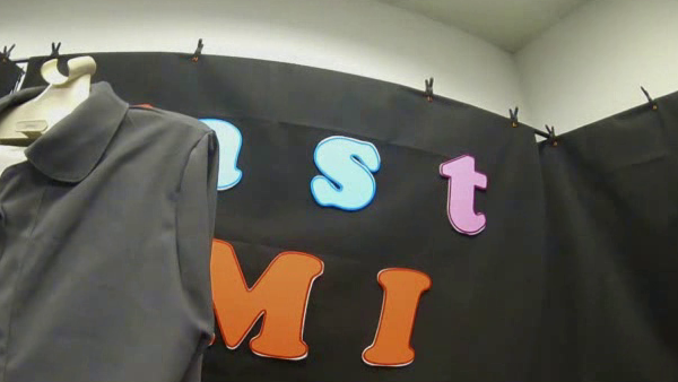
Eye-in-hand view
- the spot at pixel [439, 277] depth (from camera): 104.9 centimetres
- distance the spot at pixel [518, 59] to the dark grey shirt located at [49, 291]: 291.1 centimetres
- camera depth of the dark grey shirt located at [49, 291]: 23.5 centimetres
